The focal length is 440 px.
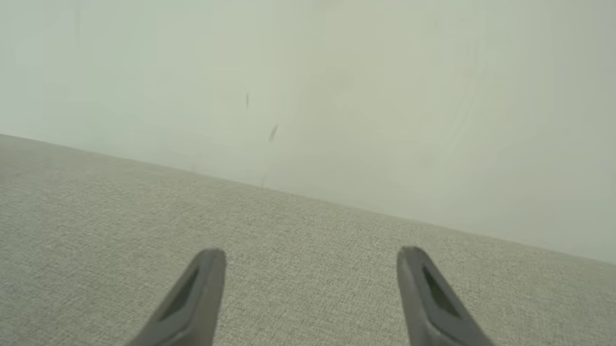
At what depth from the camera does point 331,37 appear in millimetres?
477

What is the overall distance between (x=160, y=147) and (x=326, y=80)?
0.247 m

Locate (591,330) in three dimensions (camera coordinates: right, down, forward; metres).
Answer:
(0.150, 0.082, 0.215)

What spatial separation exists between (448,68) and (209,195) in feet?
0.850

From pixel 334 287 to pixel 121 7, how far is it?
0.475 metres

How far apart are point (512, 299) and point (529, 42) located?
27.0 cm

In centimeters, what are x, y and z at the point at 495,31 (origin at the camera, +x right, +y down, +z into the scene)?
(17.1, -12.8, 41.9)

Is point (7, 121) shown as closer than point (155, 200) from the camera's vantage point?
No

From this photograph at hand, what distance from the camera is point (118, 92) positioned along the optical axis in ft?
1.970

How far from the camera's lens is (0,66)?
2.204 feet

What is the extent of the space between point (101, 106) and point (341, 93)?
33.6 cm

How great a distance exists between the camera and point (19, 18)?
2.074ft

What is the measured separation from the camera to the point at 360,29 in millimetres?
465

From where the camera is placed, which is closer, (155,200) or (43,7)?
(155,200)

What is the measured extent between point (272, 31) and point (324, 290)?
13.46 inches

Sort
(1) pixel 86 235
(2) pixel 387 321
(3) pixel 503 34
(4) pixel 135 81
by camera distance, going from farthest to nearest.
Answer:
(4) pixel 135 81 → (3) pixel 503 34 → (1) pixel 86 235 → (2) pixel 387 321

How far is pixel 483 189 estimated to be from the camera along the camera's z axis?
45.5 centimetres

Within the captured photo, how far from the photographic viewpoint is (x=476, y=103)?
43.9cm

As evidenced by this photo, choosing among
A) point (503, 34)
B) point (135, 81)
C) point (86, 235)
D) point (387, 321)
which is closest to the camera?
point (387, 321)

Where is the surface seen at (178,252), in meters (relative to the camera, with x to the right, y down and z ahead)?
(-0.085, 0.052, 0.286)

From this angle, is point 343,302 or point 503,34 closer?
point 343,302

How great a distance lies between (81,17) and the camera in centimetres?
59.1

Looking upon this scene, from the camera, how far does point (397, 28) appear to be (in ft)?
1.479
